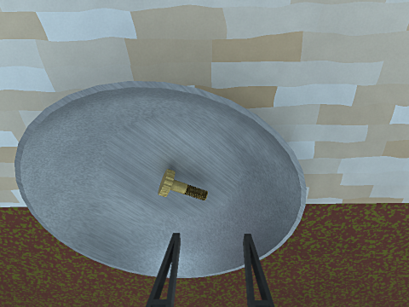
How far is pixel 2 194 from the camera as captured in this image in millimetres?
239

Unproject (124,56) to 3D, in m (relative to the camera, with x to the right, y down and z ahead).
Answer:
(-0.044, -0.053, 0.159)

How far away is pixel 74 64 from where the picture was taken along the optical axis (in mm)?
164

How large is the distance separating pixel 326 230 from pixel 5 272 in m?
0.34

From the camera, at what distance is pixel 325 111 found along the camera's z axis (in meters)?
0.17

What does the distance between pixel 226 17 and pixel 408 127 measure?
0.445 ft

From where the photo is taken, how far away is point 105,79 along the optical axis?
0.17 meters

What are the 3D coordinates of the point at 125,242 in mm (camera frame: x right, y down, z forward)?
(-64, 73, 236)

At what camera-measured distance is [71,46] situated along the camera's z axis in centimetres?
15.8

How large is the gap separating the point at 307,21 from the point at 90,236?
207 millimetres

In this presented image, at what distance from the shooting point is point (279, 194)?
190 millimetres

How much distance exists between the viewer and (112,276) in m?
0.32

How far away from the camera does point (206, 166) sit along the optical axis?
7.96 inches

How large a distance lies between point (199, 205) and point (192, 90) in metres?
0.12

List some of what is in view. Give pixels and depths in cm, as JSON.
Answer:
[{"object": "bowl", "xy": [124, 162], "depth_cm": 20.4}, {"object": "bolt", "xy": [179, 186], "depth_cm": 19.9}]

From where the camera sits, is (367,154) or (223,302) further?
(223,302)
